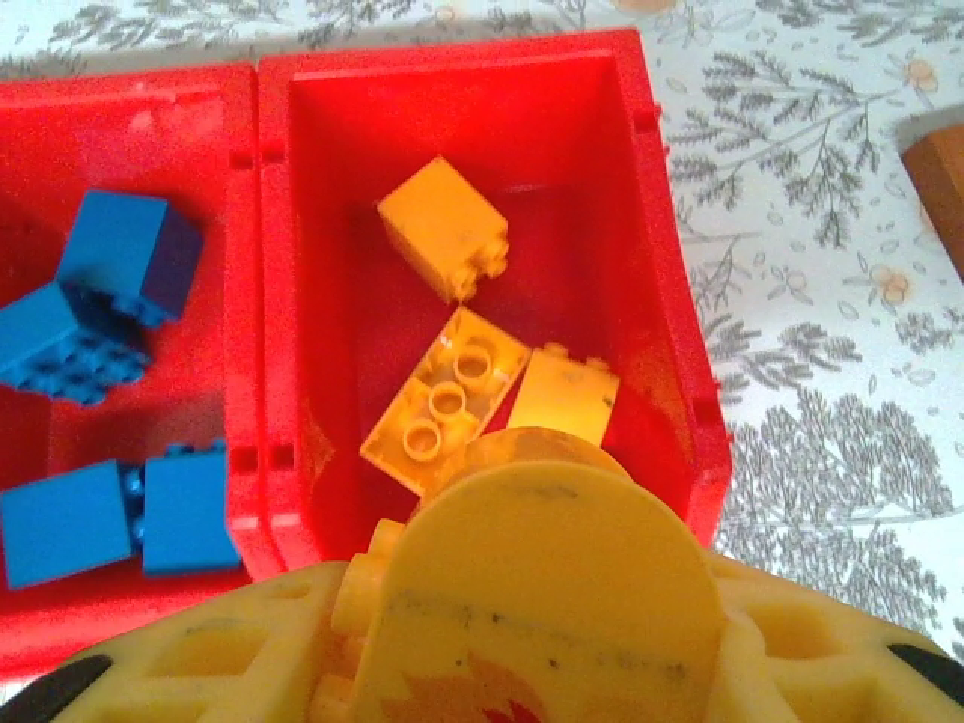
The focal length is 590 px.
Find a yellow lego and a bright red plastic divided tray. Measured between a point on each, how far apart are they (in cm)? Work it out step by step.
Yellow lego: at (443, 226), depth: about 21.5 cm
Bright red plastic divided tray: at (544, 119), depth: about 20.9 cm
Difference in the image plane: about 5.2 cm
Depth difference = 21.5 - 20.9 = 0.6 cm
Distance = sqrt(difference in the image plane^2 + depth difference^2) = sqrt(5.2^2 + 0.6^2) = 5.2 cm
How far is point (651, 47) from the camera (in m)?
0.274
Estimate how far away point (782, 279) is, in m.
0.248
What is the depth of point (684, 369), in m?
0.158
